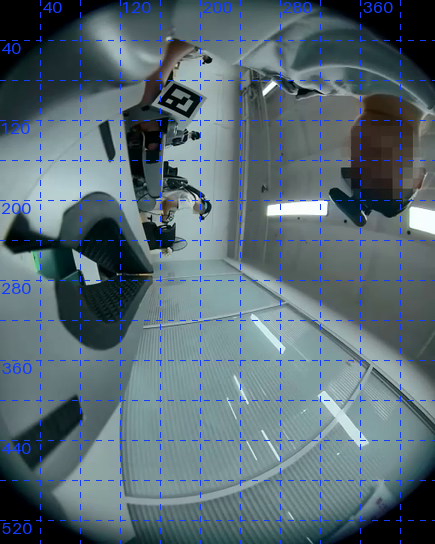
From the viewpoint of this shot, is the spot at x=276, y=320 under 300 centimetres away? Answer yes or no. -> yes
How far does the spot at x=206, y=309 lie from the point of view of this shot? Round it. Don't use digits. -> one hundred thirty-eight centimetres
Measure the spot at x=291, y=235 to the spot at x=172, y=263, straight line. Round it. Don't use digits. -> three hundred centimetres
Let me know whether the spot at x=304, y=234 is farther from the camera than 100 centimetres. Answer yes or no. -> yes
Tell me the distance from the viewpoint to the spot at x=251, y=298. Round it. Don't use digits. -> one hundred sixty-five centimetres
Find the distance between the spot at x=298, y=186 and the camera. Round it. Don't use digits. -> two hundred forty-nine centimetres
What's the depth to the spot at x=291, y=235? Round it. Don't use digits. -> two hundred eighty-four centimetres
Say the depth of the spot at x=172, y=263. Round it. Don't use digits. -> two hundred ninety-nine centimetres
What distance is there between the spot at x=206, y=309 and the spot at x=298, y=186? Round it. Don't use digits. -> three hundred forty-nine centimetres
